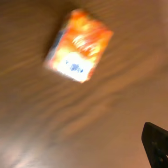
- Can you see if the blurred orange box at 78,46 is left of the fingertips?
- No.
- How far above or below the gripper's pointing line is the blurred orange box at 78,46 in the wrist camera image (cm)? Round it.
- Up: 4 cm.
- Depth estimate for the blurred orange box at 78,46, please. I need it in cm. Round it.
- About 18 cm.
